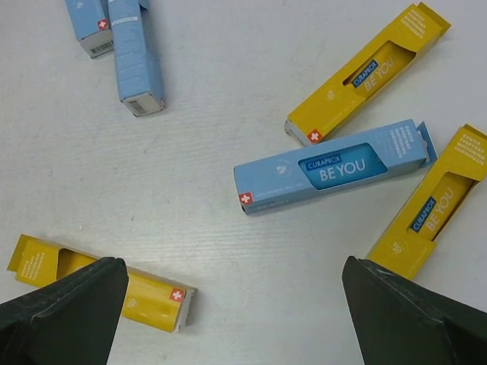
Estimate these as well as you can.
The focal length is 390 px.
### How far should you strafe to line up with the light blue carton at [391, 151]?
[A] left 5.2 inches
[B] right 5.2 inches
B

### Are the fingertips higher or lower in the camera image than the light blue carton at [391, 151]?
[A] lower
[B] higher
A

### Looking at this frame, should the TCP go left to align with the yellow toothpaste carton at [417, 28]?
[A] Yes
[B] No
B

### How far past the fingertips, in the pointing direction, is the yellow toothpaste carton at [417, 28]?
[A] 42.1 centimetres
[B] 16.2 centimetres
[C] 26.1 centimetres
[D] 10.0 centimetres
C

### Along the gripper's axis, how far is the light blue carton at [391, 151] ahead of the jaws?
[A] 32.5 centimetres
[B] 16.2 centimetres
B

